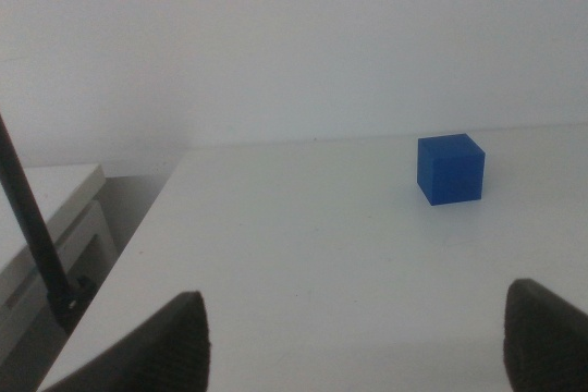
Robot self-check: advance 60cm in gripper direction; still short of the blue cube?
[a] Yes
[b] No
b

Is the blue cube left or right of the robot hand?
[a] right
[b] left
a

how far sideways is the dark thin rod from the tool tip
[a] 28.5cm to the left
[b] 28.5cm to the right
a

